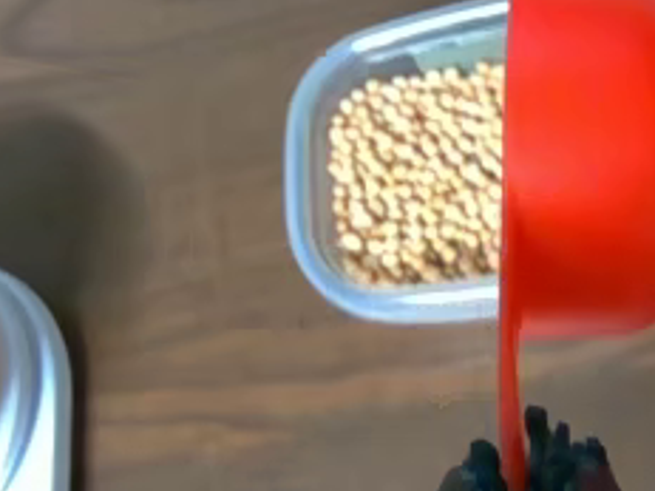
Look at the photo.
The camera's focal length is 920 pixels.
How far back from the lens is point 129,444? 43 centimeters
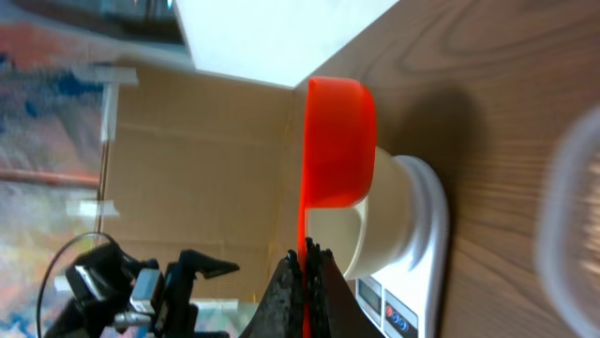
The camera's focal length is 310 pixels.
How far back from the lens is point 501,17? 28 centimeters
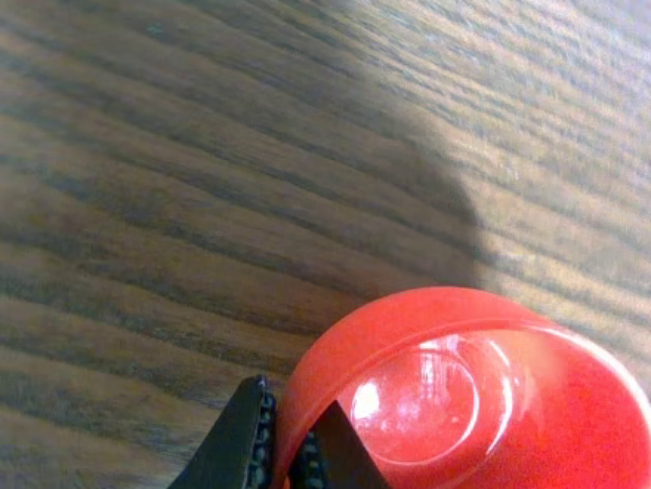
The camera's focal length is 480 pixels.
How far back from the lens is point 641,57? 15 centimeters
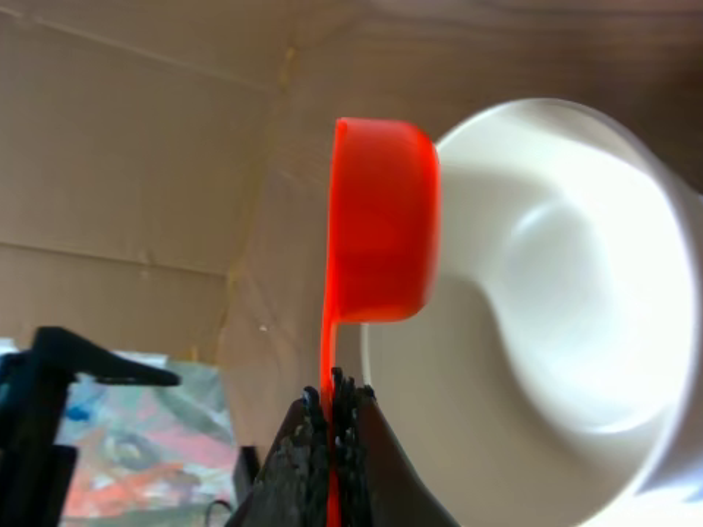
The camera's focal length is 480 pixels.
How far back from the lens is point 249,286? 87 centimeters
